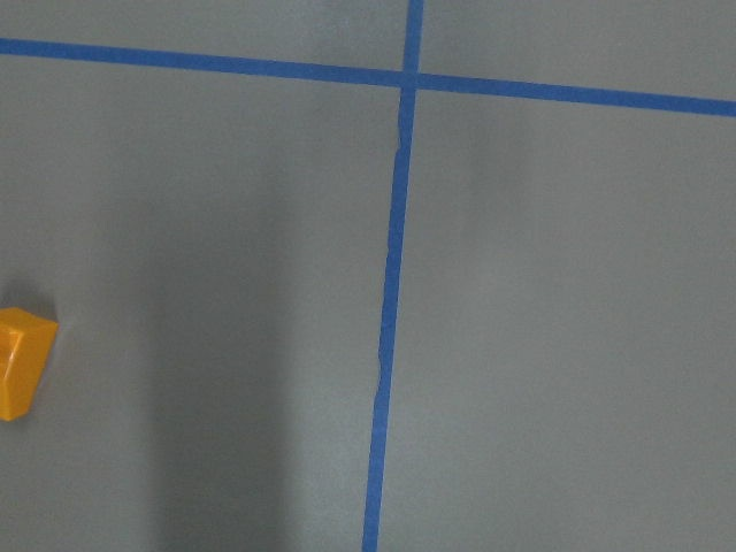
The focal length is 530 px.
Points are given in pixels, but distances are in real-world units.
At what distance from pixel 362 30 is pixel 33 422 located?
33.2 cm

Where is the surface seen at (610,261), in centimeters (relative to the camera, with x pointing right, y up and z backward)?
(15.8, 0.8, -35.0)

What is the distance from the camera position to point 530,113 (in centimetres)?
34.4

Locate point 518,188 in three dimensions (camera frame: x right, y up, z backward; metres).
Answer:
(0.097, 0.056, -0.346)

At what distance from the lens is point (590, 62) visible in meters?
0.344

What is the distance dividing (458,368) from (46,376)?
0.269 m

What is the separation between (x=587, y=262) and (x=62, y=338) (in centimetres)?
34.6

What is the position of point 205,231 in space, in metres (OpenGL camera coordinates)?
(-0.106, 0.028, -0.343)

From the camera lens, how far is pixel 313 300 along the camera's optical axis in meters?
0.346

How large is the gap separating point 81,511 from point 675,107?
47.2 cm

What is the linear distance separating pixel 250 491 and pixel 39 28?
32.7 cm

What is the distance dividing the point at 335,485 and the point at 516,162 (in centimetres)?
24.3

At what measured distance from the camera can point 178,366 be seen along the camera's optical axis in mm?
347

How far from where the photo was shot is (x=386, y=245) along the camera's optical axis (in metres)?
0.346

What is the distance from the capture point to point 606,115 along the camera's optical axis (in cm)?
34.6

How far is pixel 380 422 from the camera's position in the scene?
1.150ft

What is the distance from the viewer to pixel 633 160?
0.347 m

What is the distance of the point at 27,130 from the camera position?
338 millimetres
